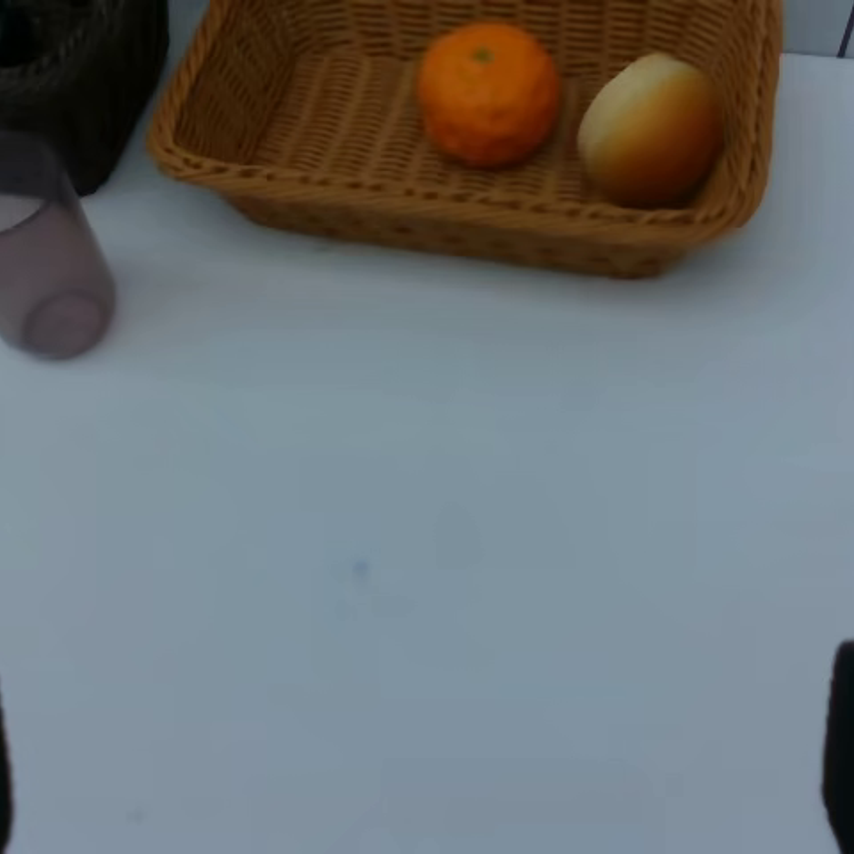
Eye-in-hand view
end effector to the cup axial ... 37.1 centimeters
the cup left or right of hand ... left
